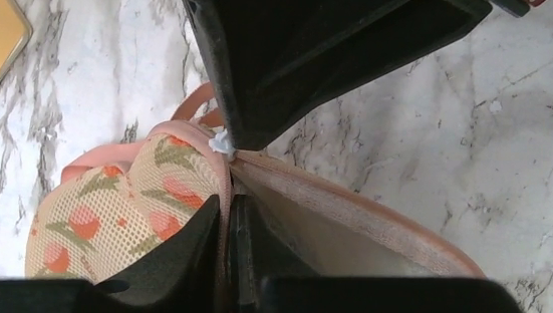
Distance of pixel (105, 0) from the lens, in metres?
Maybe 0.329 m.
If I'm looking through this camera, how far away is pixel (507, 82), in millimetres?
Roughly 223 mm.
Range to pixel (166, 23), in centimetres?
30.6 cm.
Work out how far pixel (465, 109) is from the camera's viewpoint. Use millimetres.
Close to 230 mm.
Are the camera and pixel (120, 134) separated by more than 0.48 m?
no
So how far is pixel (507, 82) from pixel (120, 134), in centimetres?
Best guess: 25.5 cm.
